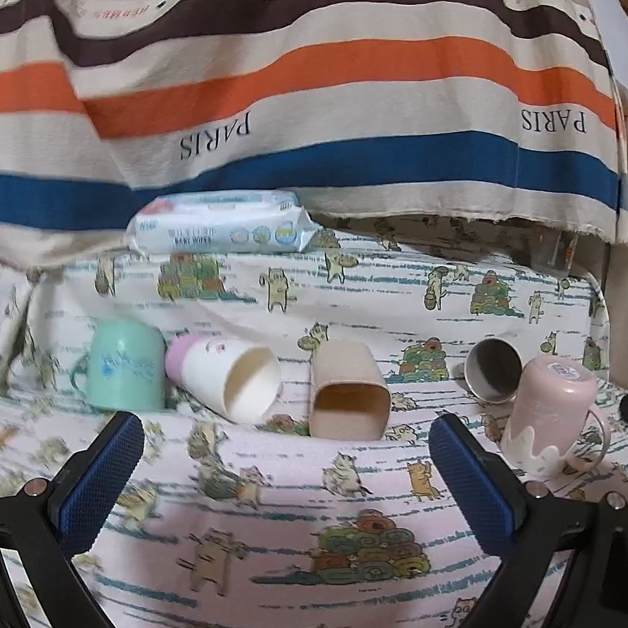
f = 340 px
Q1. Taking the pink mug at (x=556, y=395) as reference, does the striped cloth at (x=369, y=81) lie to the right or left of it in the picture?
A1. Left.

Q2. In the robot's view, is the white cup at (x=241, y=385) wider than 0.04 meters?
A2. Yes.

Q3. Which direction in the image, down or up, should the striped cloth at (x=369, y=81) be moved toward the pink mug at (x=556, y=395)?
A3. Down.

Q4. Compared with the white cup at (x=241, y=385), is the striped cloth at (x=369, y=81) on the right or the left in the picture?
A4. Right.

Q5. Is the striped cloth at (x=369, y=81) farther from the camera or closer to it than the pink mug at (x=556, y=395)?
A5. Farther.

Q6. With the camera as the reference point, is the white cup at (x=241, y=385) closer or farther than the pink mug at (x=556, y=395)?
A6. Farther.

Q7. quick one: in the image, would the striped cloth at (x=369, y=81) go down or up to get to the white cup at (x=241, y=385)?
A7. Down.

